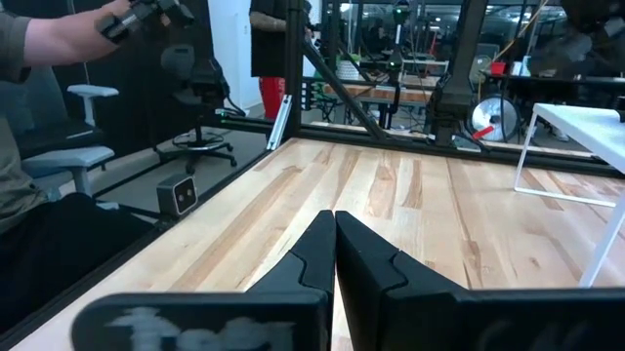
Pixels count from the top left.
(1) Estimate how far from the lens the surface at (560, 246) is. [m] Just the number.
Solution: 0.412
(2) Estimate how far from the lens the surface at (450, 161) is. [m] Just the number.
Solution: 0.716
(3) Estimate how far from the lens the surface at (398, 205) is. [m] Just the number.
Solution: 0.501
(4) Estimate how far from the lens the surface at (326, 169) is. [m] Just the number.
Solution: 0.637
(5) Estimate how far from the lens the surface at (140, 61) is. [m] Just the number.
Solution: 2.971
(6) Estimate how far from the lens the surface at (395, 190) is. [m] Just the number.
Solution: 0.553
